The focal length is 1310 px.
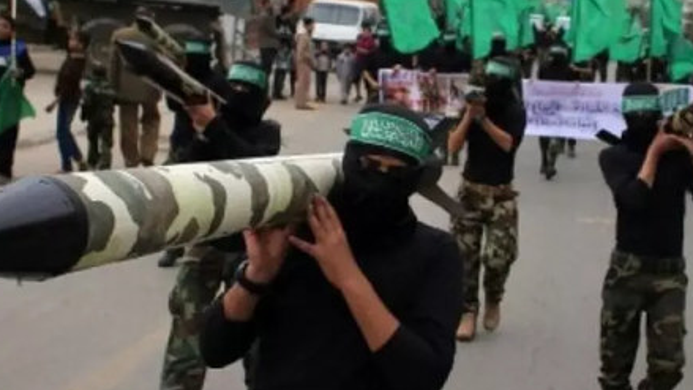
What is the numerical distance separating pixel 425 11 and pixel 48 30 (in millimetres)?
7081

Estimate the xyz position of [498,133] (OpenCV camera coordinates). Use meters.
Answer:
(0.89, -0.36, 7.74)

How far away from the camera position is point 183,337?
5.49 m

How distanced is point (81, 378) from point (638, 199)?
2.90 m

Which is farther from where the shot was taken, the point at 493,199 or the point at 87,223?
the point at 493,199

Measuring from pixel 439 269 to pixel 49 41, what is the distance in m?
22.5

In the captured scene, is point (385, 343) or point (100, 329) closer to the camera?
point (385, 343)

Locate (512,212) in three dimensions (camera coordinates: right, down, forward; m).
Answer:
(1.01, 0.11, 7.99)

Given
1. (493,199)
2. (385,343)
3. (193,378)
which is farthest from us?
(493,199)

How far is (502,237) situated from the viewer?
793cm

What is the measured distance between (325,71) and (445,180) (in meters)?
11.0

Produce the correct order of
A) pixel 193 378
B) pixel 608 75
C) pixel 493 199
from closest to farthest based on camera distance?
pixel 193 378 < pixel 493 199 < pixel 608 75

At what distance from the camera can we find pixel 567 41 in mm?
20420

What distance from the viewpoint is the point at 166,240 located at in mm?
2278

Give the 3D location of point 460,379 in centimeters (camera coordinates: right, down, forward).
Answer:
(61, 98, 696)

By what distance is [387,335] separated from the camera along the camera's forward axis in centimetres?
279

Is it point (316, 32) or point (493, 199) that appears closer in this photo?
point (493, 199)

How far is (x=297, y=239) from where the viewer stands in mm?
2778

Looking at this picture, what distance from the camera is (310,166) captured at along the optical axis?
2.79m

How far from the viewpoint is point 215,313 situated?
304 centimetres

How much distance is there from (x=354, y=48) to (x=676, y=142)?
21.0 metres

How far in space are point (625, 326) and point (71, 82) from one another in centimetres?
884

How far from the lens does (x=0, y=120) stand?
12.2 m
